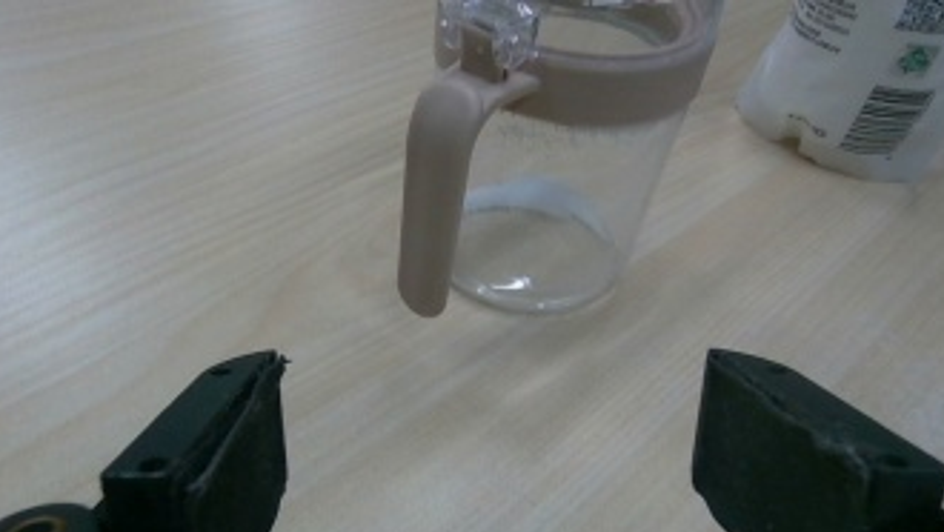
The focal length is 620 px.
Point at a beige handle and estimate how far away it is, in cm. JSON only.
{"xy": [461, 98], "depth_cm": 14.9}
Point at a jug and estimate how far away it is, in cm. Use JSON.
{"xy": [547, 121], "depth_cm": 17.3}
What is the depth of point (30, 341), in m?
0.200
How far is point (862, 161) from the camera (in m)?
0.288
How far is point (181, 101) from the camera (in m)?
0.305
